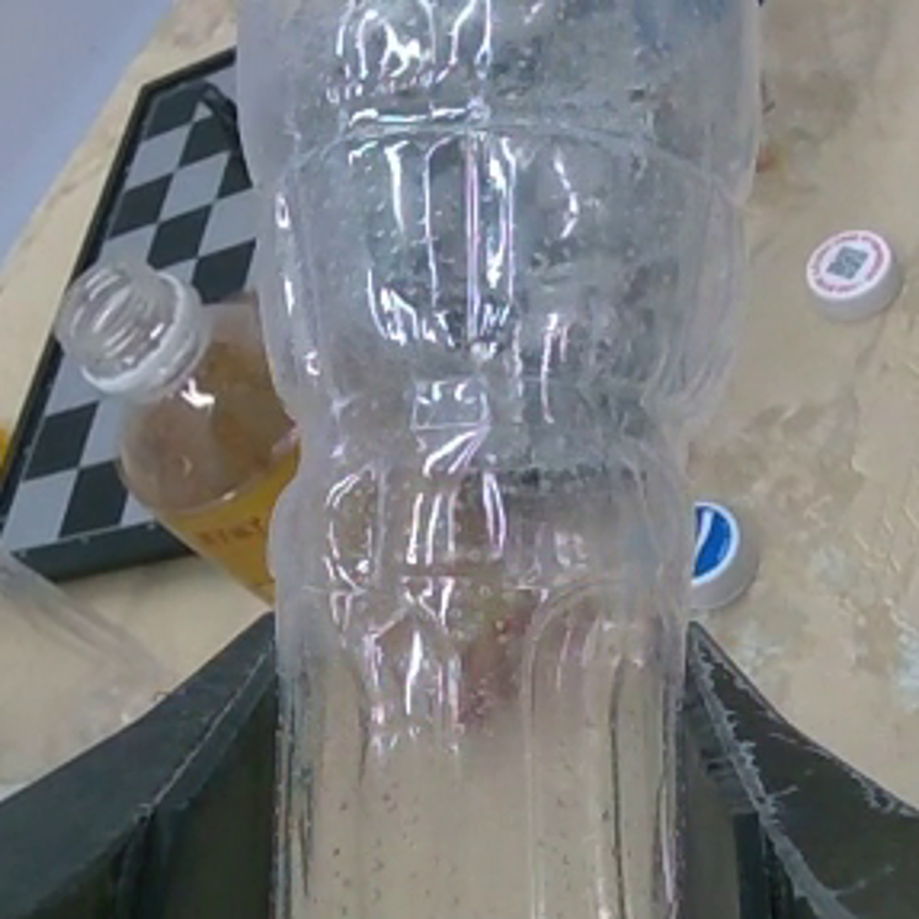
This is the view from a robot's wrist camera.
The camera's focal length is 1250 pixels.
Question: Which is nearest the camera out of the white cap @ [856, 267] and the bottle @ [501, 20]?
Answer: The bottle

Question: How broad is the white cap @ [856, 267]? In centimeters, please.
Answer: 3.0 centimeters

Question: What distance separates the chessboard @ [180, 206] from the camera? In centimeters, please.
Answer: 60.5 centimeters

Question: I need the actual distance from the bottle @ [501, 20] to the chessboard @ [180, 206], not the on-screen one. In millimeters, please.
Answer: 528 millimeters

